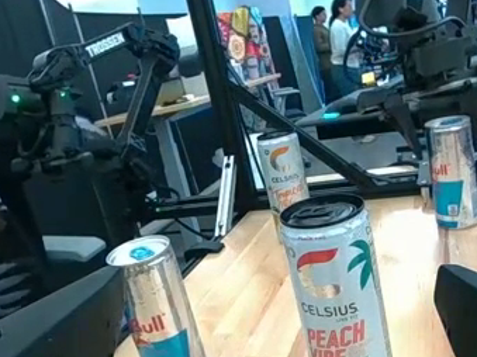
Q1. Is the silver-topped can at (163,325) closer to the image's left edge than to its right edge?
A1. yes

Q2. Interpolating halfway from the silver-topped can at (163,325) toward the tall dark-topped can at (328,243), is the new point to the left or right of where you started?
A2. right

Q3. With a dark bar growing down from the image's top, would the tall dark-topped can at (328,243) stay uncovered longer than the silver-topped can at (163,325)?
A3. no

